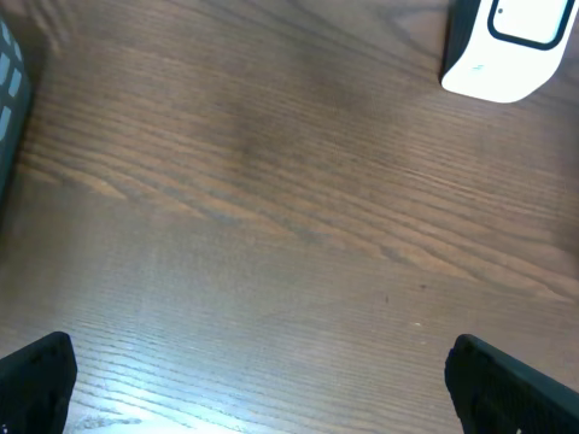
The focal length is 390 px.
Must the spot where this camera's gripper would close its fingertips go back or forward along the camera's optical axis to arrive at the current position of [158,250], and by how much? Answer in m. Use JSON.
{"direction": "forward", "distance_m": 0.250}

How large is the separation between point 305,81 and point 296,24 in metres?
0.061

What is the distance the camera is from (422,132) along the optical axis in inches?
16.00

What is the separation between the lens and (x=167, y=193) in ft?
1.154

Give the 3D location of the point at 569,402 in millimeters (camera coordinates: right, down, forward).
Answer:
(45, 30, 66)

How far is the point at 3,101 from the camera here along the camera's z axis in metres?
0.277

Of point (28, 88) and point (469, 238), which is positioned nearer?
point (28, 88)

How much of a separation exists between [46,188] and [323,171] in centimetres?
25.5

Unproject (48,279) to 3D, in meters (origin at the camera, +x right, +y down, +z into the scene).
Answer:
(-0.210, 0.054, 0.324)

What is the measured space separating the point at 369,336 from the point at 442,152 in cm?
19.7

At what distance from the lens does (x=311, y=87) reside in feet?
1.280

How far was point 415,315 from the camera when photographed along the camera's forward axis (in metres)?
0.382

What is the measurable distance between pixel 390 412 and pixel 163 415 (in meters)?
0.205

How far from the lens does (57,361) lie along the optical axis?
0.088 meters

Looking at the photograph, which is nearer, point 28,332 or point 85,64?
point 28,332

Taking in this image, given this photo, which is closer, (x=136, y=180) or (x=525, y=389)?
(x=525, y=389)

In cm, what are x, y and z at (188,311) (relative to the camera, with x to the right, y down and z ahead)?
(-9.0, 8.4, 34.3)

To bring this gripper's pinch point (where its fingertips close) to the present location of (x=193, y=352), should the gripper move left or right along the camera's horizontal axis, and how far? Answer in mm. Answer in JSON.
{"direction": "left", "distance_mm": 77}

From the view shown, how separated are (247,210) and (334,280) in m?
0.104

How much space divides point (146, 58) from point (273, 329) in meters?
0.281

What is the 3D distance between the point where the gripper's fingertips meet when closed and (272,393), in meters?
0.282

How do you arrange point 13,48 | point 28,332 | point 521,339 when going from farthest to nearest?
point 521,339
point 28,332
point 13,48

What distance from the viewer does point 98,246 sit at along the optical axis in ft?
1.099

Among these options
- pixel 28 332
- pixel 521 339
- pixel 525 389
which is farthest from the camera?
pixel 521 339

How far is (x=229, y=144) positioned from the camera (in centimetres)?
36.8

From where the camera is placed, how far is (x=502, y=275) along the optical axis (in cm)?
40.3

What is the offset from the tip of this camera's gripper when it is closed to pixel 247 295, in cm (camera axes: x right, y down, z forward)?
(-3.0, 3.8, 26.0)
